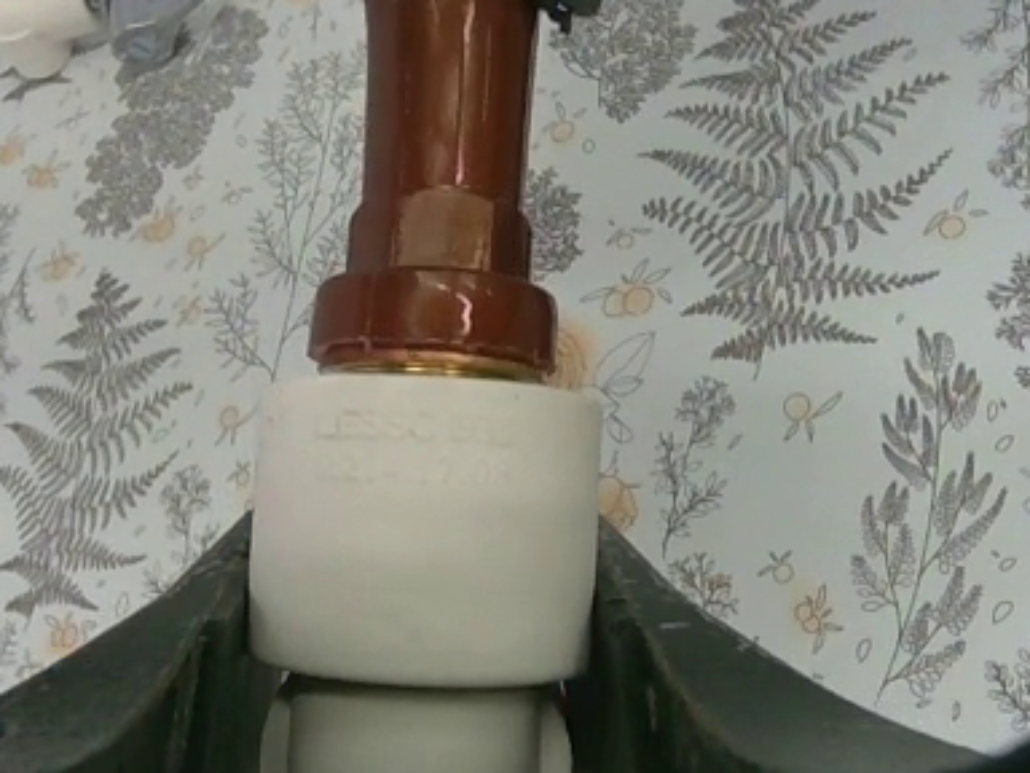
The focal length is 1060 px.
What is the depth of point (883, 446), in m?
0.31
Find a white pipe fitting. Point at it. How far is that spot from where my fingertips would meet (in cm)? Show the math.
Where the fingertips would meet: at (428, 542), depth ≈ 14.9 cm
White pipe fitting: at (422, 505), depth ≈ 9.7 cm
Ahead = object depth - fingertip depth = 9.7 - 14.9 = -5.2 cm
Right of the fingertips ≈ 0.0 cm
Down from the fingertips ≈ -1.0 cm
Distance = √(ahead² + right² + down²) = √((-5.2)² + 0.0² + (-1.0)²) = 5.3 cm
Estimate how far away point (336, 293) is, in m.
0.11
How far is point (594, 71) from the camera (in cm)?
40.2
